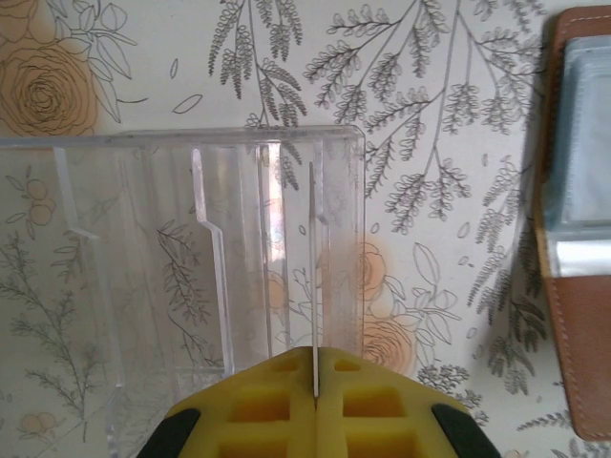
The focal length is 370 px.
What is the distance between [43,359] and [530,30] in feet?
0.811

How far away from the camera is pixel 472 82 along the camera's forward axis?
14.0 cm

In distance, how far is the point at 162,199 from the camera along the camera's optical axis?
150mm

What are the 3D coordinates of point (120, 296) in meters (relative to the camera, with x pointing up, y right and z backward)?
(-0.029, -0.083, -0.162)

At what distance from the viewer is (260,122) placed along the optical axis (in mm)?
145

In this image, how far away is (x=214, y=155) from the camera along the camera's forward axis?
0.145 m

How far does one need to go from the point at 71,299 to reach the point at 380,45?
0.168 meters

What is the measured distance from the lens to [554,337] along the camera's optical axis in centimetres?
14.2

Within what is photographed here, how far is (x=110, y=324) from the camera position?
0.544ft

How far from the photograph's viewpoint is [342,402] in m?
0.067

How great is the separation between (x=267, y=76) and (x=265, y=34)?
0.015 metres

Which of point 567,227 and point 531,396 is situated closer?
point 567,227

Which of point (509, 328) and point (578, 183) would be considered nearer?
point (578, 183)

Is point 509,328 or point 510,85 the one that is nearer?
point 510,85

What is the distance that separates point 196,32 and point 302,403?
133mm

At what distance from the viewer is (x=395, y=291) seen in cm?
16.1

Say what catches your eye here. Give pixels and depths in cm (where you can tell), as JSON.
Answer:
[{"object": "clear plastic tray", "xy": [143, 143]}, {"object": "thin credit card", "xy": [313, 268], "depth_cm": 15.5}]

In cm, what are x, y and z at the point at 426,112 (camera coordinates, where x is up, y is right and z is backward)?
(4.5, 4.5, -14.3)
